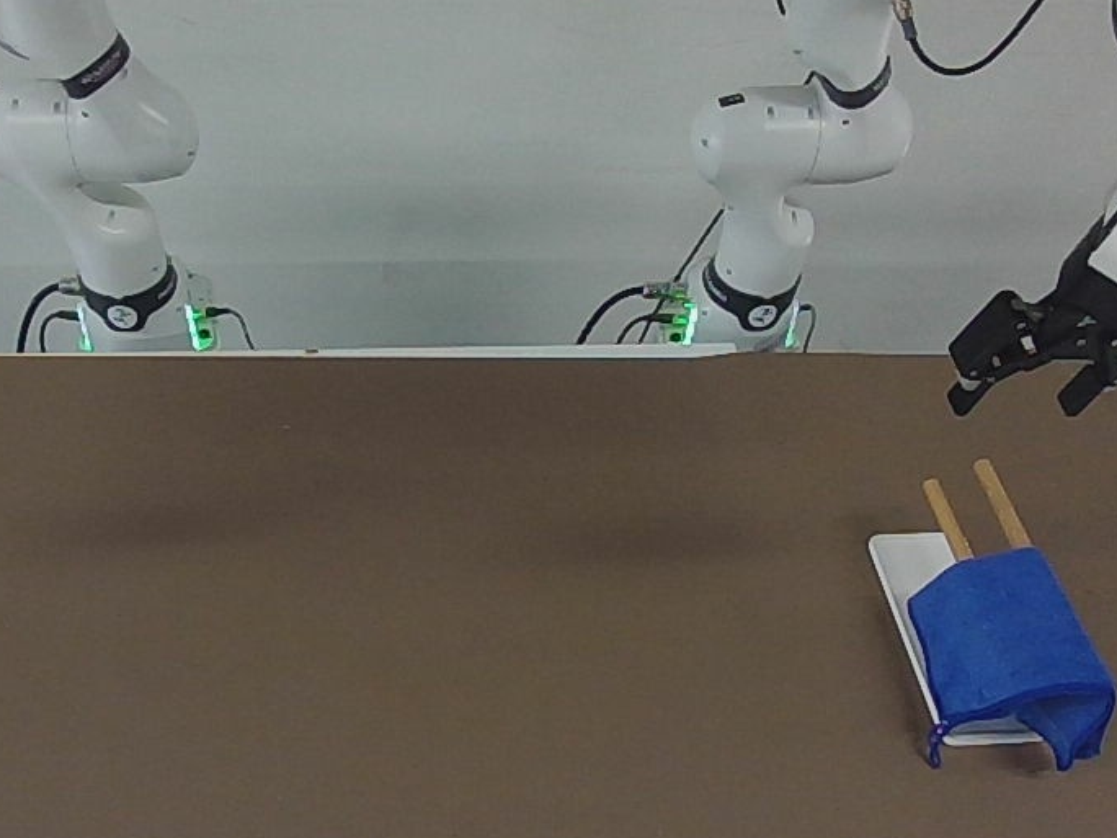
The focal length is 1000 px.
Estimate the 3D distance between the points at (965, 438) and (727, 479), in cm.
29.9
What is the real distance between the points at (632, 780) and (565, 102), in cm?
118.9
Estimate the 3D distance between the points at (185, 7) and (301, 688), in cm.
110.6
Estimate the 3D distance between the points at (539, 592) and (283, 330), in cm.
117.1
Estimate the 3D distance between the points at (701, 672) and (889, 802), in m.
0.20
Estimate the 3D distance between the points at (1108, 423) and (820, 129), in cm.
50.1
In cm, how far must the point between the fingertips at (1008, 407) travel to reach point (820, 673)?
34.0
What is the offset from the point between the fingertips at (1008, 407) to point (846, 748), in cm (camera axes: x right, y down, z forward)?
-4.0, 29.3, 20.2
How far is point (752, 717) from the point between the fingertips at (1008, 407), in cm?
37.0
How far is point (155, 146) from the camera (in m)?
1.09
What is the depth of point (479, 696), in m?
0.97
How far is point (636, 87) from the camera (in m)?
1.63
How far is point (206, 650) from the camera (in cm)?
99.9
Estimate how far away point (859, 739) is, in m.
0.95
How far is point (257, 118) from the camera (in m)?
1.65
